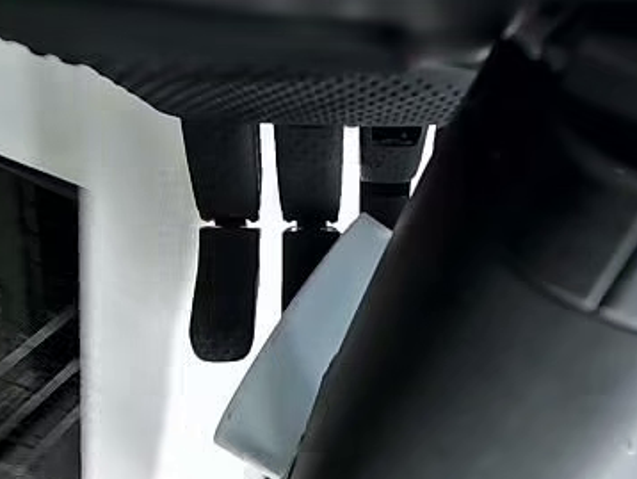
Relative to the camera, the spot at (403, 178) sits at a depth of 140 mm.
The distance separating the spot at (403, 178) and the spot at (586, 24) is roughly 96 mm.
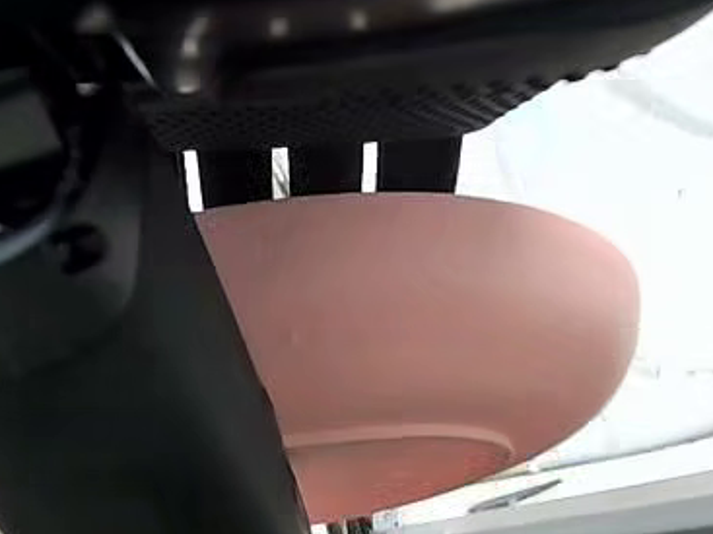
Relative to the camera, the pink dish near (455, 334) sits at a depth of 79 mm.
The distance separating the spot at (290, 356) and the pink dish near (455, 334) is roughly 22 mm.
